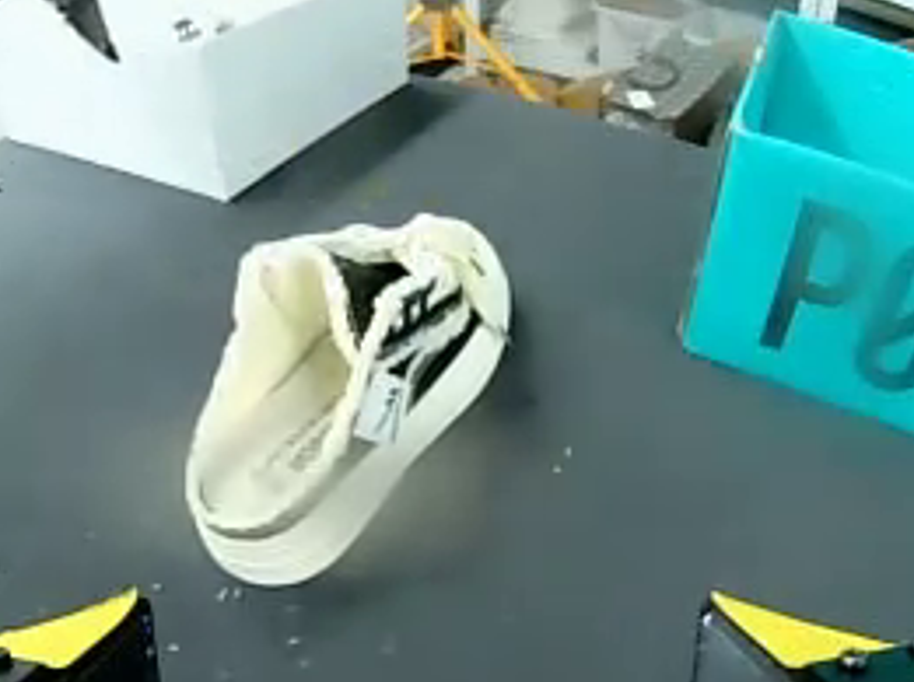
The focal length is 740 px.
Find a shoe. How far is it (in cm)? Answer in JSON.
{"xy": [372, 334], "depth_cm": 32.6}
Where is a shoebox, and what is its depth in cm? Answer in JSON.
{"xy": [257, 54], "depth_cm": 56.3}
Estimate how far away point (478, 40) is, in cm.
227.9
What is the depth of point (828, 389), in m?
0.406
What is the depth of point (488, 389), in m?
0.430
